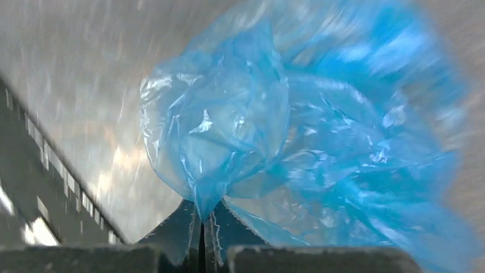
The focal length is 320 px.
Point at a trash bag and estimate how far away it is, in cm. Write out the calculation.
Pixel: (303, 113)
Opposite edges: (143, 82), (462, 137)
Apparent span = √((462 − 143)² + (137 − 82)²) = 324 px
True span ≈ 30.0 cm
Depth = focal length × true span / apparent span = 320 × 30.0 / 324 = 29.6 cm
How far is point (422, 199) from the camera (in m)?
0.281
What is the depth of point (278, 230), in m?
0.281
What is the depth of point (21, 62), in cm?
32.4
